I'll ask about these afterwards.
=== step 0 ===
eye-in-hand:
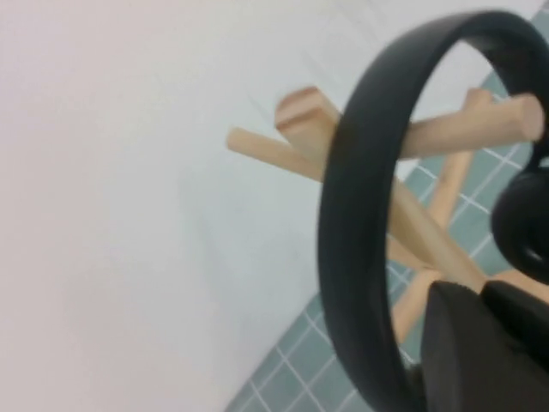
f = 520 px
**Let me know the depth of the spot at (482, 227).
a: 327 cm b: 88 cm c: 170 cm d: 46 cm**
d

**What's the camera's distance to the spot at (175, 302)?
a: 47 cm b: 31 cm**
a

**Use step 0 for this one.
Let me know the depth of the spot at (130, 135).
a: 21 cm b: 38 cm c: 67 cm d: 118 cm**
b

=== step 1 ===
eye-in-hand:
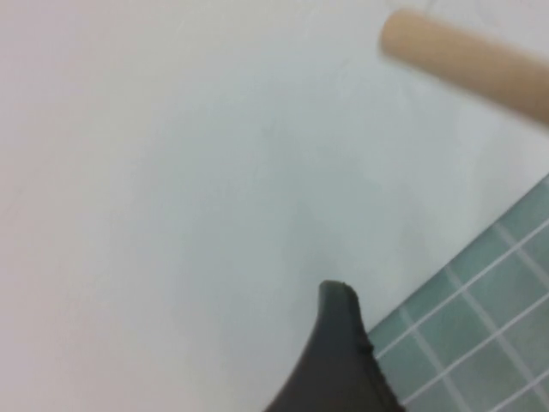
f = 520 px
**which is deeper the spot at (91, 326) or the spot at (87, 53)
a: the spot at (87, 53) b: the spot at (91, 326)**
b

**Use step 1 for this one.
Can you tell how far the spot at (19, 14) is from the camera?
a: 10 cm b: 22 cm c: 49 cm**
b

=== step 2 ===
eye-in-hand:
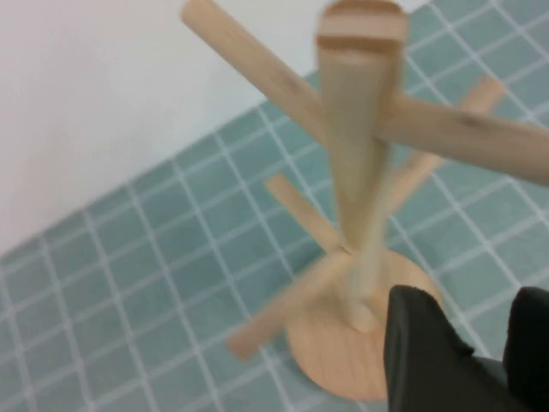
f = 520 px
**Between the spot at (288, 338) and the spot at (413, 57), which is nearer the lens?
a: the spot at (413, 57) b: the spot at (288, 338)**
b

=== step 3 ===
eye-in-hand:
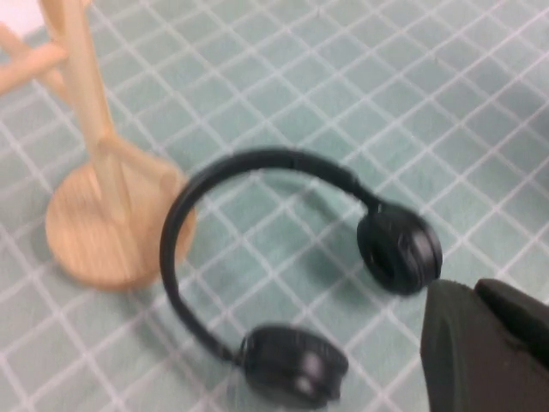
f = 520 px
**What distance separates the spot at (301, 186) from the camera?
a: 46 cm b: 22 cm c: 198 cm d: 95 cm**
a

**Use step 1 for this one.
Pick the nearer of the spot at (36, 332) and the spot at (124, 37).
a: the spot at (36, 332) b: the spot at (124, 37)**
b

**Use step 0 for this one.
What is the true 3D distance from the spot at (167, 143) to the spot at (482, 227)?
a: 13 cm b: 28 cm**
b

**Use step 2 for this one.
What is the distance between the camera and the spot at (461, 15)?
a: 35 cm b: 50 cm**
b

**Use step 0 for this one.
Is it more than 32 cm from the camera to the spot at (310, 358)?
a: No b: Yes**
b

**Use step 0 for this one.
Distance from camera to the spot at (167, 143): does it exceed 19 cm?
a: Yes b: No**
a

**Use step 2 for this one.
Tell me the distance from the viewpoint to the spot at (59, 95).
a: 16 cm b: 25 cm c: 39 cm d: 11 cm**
c

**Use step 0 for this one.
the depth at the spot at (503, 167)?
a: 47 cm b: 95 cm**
a

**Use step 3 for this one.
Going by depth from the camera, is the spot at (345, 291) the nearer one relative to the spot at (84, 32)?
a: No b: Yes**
a

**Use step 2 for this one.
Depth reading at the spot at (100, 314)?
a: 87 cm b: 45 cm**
b

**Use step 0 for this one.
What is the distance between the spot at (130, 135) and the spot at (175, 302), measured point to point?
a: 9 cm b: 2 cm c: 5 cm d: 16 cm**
d

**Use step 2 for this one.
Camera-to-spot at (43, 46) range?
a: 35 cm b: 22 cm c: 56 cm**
a

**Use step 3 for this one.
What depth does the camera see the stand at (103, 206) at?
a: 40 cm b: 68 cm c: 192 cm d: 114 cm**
a

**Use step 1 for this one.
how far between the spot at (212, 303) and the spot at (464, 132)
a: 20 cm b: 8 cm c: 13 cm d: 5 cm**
a

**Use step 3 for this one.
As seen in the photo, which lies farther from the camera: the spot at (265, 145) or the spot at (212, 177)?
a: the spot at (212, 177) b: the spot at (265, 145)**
b

